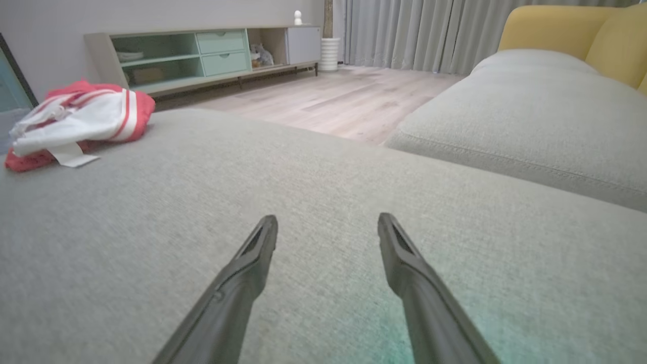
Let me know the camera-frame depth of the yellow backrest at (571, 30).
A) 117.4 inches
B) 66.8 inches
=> B) 66.8 inches
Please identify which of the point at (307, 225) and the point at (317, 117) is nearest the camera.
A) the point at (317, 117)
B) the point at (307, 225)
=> B) the point at (307, 225)
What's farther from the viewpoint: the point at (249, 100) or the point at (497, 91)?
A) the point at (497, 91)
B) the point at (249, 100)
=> B) the point at (249, 100)
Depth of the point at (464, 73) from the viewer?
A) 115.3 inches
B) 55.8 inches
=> A) 115.3 inches
